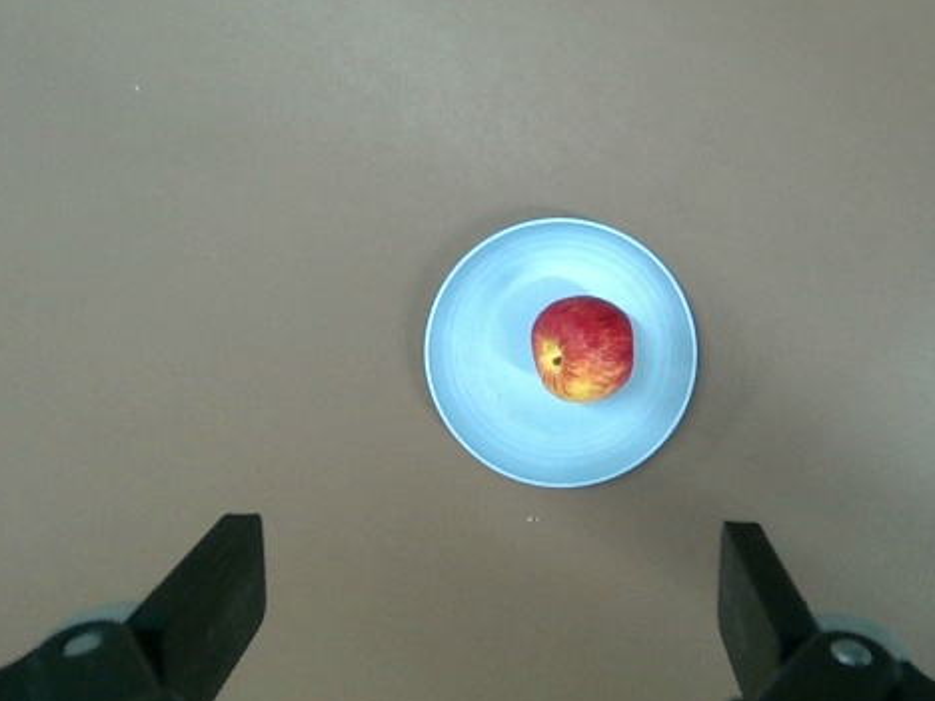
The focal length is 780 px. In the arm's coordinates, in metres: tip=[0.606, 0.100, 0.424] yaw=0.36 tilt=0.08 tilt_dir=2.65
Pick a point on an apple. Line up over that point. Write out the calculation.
Apple: pixel (582, 334)
Spot straight below the gripper: (557, 352)
Offset right in the picture ≈ 0.016 m
Offset up in the picture ≈ 0.012 m
Picture right, in the arm's axes = (cos(yaw), sin(yaw)) = (cos(0.36), sin(0.36)) = (0.936, 0.352)
Picture up, in the arm's axes = (-sin(yaw), cos(yaw)) = (-0.352, 0.936)
Move = offset right × picture right + offset up × picture up = 0.016 × (0.936, 0.352) + 0.012 × (-0.352, 0.936) = (0.011, 0.017) m
Goal = tip + move = (0.606, 0.100) + (0.011, 0.017) = (0.617, 0.117) m
Distance to move = √(0.011² + 0.017²) = 0.02025 m
Lined up before the move (within 0.02 m)? 0.02025 ≥ 0.02, so no
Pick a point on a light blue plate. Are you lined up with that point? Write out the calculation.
Light blue plate: pixel (542, 440)
Spot straight below the gripper: (557, 352)
Offset right in the picture ≈ -0.016 m
Offset up in the picture ≈ -0.074 m
Picture right, in the arm's axes = (cos(yaw), sin(yaw)) = (cos(0.36), sin(0.36)) = (0.936, 0.352)
Picture up, in the arm's axes = (-sin(yaw), cos(yaw)) = (-0.352, 0.936)
Move = offset right × picture right + offset up × picture up = -0.016 × (0.936, 0.352) + (-0.074) × (-0.352, 0.936) = (0.011, -0.075) m
Goal = tip + move = (0.606, 0.100) + (0.011, -0.075) = (0.617, 0.025) m
Distance to move = √(0.011² + (-0.075)²) = 0.076 m
Lined up (within 0.02 m)? 0.076 ≥ 0.02, so no
